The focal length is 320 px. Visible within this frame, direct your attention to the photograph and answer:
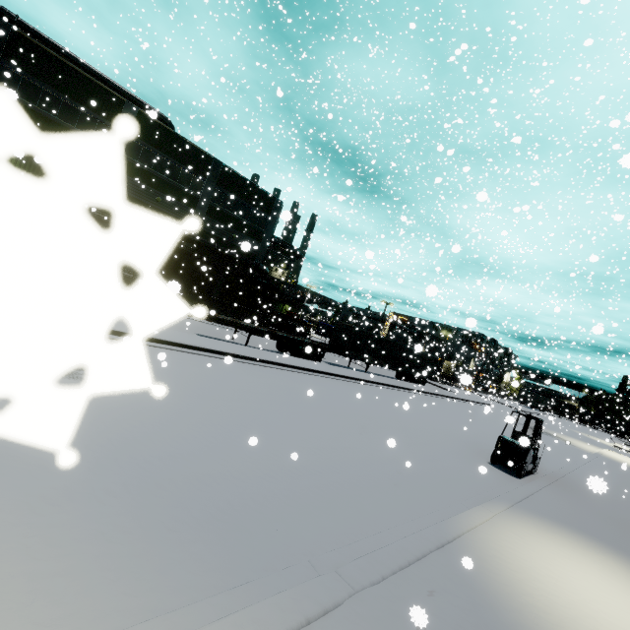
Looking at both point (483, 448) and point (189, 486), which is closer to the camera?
point (189, 486)

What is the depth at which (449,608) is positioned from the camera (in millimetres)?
3707

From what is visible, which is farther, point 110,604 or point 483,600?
point 483,600

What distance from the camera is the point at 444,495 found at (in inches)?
300

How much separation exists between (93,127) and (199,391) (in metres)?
27.6

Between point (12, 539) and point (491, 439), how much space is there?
19770mm

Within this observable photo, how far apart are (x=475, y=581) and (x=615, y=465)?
90.7ft

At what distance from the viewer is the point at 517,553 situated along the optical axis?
5.50 meters

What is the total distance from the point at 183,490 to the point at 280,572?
183 centimetres

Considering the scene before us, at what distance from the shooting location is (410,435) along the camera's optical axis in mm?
12266

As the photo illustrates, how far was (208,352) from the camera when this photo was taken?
14250mm

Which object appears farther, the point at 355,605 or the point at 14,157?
the point at 14,157

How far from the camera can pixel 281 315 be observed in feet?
134

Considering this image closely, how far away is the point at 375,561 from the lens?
4016 millimetres

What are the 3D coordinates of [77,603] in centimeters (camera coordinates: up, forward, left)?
(-247, 270, 203)

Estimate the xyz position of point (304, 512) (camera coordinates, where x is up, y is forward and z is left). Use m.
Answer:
(-3.17, 5.06, 0.17)

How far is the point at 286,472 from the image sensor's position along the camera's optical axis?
6.15m

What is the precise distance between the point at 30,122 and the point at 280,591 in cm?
3270

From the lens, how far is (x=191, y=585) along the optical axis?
3.21 metres

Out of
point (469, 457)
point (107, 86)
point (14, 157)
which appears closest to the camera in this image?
point (469, 457)

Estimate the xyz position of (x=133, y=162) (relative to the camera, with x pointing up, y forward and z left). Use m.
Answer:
(13.15, 27.23, 15.70)

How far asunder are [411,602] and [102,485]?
160 inches

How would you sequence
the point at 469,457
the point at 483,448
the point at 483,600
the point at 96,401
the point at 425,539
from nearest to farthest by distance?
the point at 483,600
the point at 425,539
the point at 96,401
the point at 469,457
the point at 483,448
